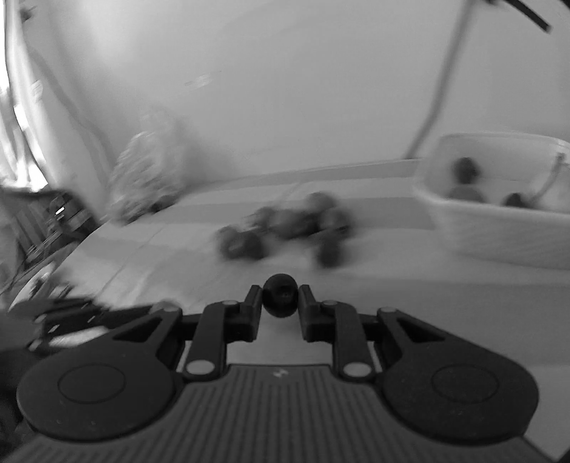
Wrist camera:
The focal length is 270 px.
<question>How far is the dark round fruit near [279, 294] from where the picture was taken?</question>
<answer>Close to 13.7 cm.</answer>
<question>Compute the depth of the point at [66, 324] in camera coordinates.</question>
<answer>About 15.6 cm.</answer>
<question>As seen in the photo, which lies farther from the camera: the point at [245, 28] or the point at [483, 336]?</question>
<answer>Looks like the point at [245, 28].</answer>
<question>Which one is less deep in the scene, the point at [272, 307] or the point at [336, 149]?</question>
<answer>Closer: the point at [272, 307]</answer>
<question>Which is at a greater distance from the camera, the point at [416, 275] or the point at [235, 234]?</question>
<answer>The point at [235, 234], it's more distant.</answer>
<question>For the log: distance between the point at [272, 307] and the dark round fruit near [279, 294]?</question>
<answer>Best guess: 0.8 cm.</answer>
